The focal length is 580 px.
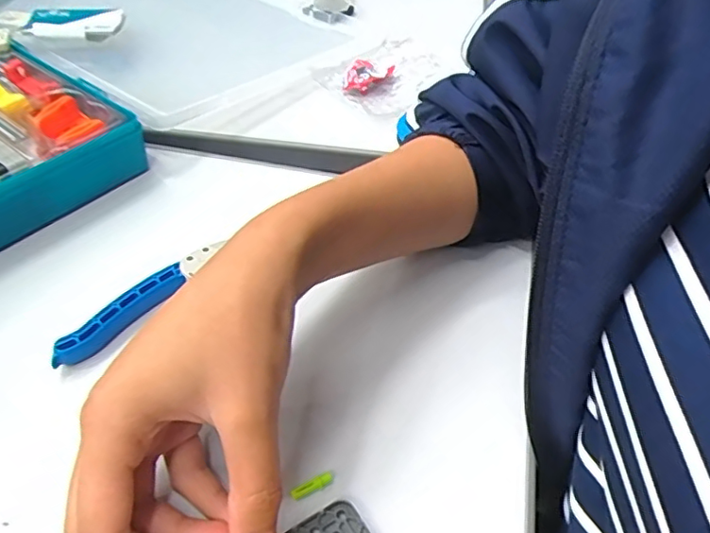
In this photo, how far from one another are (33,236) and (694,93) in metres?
0.357

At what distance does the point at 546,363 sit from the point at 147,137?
0.329 m

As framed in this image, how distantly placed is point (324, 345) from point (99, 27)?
369mm

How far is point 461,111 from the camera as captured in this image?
1.089 feet

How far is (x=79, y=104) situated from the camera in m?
0.408

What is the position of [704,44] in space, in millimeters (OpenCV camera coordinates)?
(94, -59, 156)

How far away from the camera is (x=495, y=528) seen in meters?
0.247

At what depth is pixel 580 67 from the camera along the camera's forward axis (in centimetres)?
17.9

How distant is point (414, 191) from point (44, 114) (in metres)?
0.272

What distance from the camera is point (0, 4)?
0.669 m

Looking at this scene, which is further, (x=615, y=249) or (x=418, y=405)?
(x=418, y=405)

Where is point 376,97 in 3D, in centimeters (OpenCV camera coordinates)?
(1.7, -13.8, 47.9)

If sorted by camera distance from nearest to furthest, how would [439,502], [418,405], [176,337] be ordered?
1. [176,337]
2. [439,502]
3. [418,405]

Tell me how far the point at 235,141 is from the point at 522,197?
225 millimetres

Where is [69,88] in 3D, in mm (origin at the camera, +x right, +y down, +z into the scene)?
(-202, -126, 413)

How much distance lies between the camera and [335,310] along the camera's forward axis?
1.081 feet

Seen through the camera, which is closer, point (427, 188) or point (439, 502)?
point (439, 502)

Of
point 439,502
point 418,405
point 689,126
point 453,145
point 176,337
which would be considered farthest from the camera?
point 453,145

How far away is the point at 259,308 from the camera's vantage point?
8.84 inches

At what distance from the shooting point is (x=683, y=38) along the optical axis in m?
0.161

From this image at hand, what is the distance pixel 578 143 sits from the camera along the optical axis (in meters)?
0.181

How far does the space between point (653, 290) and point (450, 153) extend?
0.561 feet

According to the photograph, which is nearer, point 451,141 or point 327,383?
point 327,383
